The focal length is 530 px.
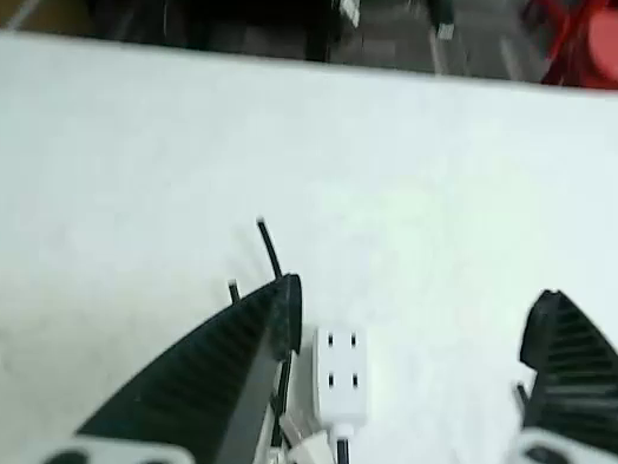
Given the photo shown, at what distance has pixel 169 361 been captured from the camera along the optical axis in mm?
99

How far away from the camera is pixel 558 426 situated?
3.20 inches

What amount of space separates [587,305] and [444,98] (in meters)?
0.199

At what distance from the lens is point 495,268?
0.369 m

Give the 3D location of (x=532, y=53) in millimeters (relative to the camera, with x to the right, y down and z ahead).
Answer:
(698, -557, 1647)

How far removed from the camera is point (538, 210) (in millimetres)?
401

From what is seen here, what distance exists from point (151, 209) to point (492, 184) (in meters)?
0.254

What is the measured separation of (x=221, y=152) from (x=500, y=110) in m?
0.238

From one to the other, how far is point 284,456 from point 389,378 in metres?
0.076

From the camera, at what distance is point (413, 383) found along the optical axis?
32.1 centimetres

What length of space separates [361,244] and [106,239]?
0.171m

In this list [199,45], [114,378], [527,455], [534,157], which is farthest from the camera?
[199,45]

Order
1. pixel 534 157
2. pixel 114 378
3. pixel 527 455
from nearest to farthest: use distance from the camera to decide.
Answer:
1. pixel 527 455
2. pixel 114 378
3. pixel 534 157

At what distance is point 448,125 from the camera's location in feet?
1.429

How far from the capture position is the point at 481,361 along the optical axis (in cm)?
33.1

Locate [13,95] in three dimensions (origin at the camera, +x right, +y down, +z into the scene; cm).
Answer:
(-23.1, -10.7, 41.9)

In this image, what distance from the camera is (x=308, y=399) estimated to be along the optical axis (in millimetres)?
303

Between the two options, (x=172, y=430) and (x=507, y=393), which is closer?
(x=172, y=430)

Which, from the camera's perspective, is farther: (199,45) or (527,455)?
(199,45)

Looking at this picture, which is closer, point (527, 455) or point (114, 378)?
point (527, 455)

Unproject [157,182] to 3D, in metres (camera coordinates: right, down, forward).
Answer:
(-0.110, -0.036, 0.388)

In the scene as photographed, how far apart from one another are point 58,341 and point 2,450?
0.061 m

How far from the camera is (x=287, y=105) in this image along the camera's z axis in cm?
43.6
